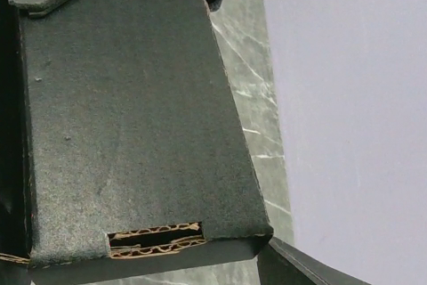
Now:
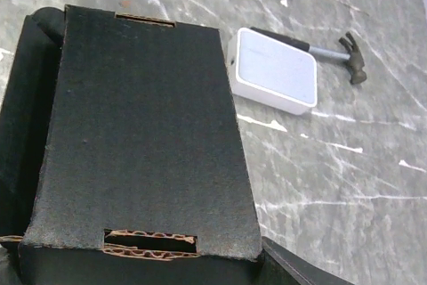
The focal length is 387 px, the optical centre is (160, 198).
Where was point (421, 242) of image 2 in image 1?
hidden
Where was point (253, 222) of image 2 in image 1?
moved
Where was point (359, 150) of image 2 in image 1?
hidden
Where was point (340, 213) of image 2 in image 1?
hidden
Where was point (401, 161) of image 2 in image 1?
hidden
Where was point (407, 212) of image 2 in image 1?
hidden
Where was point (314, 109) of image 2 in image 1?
hidden
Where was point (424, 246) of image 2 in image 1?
hidden
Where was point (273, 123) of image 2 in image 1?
hidden
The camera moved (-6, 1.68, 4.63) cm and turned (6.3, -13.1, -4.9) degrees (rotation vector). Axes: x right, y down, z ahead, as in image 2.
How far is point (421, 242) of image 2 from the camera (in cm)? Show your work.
Same point in image 1: hidden, so can't triangulate
Estimated depth ≈ 46.3 cm
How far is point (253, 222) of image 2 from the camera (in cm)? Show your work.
Same point in image 1: it moved, so can't triangulate
Estimated depth ≈ 13.0 cm
